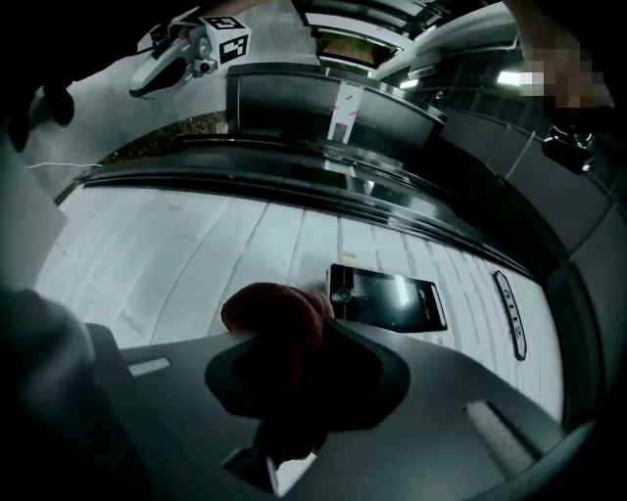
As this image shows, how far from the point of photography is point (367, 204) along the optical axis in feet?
0.785

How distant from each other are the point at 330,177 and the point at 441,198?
1416mm

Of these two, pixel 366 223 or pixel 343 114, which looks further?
pixel 343 114

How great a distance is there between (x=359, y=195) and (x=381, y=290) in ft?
0.520

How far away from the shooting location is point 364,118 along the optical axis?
1.353 meters

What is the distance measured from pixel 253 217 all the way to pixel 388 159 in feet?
7.128

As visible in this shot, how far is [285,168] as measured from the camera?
24.2cm

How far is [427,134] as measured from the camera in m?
1.332

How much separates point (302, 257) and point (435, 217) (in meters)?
0.284

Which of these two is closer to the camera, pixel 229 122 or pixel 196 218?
pixel 196 218

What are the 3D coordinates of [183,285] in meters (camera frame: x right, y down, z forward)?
(-0.145, 0.041, 0.133)

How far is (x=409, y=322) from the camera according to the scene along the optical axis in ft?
0.419

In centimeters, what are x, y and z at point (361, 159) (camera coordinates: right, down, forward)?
(37.0, -68.3, 99.6)

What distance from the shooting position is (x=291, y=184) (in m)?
0.225

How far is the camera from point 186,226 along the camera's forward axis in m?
0.179

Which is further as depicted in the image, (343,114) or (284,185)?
(343,114)

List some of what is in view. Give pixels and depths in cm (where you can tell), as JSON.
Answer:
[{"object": "white oval plate", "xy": [509, 313]}, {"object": "cloth", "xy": [278, 319], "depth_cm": 8.8}]

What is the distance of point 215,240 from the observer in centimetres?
17.6
